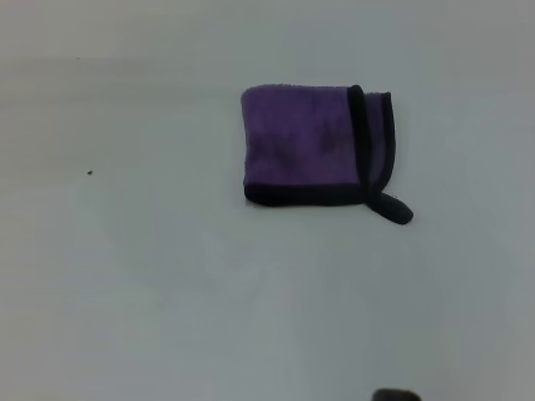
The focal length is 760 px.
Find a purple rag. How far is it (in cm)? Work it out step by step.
Pixel: (321, 140)
Opposite edges: (247, 152), (394, 155)
Span in pixels = sqrt((394 - 247)^2 + (155 - 152)^2) = 147 px
Real span ≈ 11.4 cm
Distance = focal length * real span / span in pixels = 760 * 11.4 / 147 = 58.9 cm
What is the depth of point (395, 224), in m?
0.565
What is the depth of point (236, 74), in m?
0.652
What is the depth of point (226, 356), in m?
0.510
